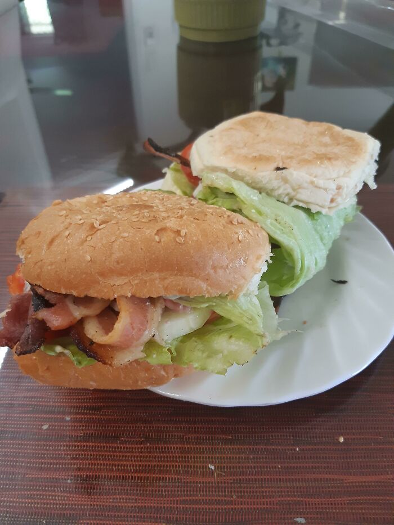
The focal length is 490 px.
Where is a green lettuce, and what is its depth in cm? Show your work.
Location: (281, 229)
Opposite edges: (203, 175), (326, 260)
Size in pixels = √((326 - 203)² + (260 - 175)²) = 150 px
Real size ≈ 8.7 cm
Depth = focal length × real size / size in pixels = 490 × 8.7 / 150 = 28.4 cm
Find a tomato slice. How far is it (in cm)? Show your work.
Location: (187, 168)
Opposite edges: (185, 147), (193, 185)
Size in pixels = √((193 - 185)² + (185 - 147)²) = 39 px
Real size ≈ 2.8 cm
Depth = focal length × real size / size in pixels = 490 × 2.8 / 39 = 35.2 cm
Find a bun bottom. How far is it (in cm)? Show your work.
Location: (96, 372)
Opposite edges: (20, 367), (192, 371)
Size in pixels = √((192 - 20)² + (371 - 367)²) = 172 px
Real size ≈ 8.8 cm
Depth = focal length × real size / size in pixels = 490 × 8.8 / 172 = 25.1 cm
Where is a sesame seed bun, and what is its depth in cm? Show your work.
Location: (142, 246)
Opposite edges: (17, 245), (268, 250)
Size in pixels = √((268 - 17)² + (250 - 245)²) = 251 px
Real size ≈ 12.0 cm
Depth = focal length × real size / size in pixels = 490 × 12.0 / 251 = 23.4 cm
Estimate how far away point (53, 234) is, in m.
0.24
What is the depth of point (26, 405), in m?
0.27
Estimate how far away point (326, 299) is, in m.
0.30
